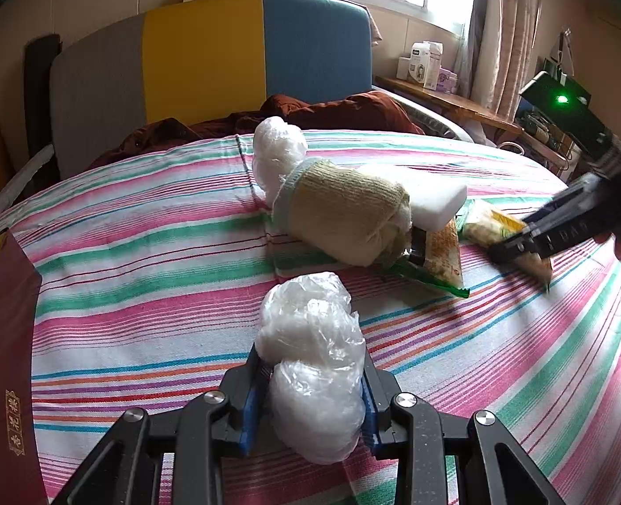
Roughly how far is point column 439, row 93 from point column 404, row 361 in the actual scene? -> roughly 121.2 centimeters
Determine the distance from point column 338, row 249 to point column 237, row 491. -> roughly 13.1 centimeters
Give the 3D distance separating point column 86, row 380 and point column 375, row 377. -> roughly 14.2 centimeters
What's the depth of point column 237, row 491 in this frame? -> roughly 7.0 centimeters
